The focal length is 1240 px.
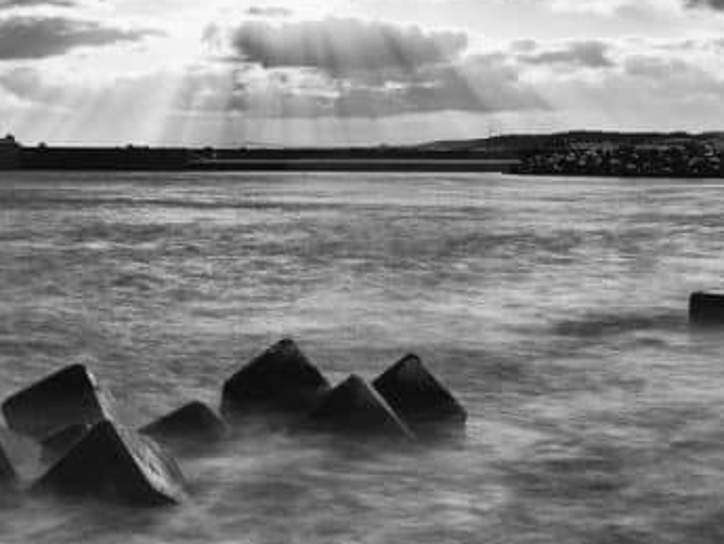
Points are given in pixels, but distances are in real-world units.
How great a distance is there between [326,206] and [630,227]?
23.6m

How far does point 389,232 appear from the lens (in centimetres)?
3658

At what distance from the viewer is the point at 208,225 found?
4074cm

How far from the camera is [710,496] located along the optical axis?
728 centimetres

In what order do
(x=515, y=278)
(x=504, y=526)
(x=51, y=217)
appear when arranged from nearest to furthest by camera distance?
(x=504, y=526)
(x=515, y=278)
(x=51, y=217)

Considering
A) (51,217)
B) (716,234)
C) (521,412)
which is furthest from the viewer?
(51,217)

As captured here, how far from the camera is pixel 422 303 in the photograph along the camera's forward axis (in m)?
17.9

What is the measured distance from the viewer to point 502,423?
30.8 feet

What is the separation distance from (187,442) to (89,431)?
144 centimetres

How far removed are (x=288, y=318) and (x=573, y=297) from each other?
4.91m

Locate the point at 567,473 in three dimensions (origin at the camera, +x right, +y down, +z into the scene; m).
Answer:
(1.27, 1.26, 7.84)

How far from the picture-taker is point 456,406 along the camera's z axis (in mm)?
9115

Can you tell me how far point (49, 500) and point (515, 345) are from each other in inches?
329

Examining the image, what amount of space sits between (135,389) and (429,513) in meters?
5.07

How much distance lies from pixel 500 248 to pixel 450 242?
2380 millimetres

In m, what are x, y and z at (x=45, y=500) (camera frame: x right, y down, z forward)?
(-1.63, 1.18, 6.22)

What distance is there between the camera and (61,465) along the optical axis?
634cm

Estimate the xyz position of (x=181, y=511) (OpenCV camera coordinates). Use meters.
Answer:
(-0.95, 1.26, 6.43)

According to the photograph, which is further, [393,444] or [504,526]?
[393,444]

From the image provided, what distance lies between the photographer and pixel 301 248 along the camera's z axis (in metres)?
29.9

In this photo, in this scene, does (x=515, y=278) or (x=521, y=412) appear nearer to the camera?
(x=521, y=412)

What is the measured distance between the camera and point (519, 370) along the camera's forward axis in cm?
1210

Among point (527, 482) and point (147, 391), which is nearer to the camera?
point (527, 482)
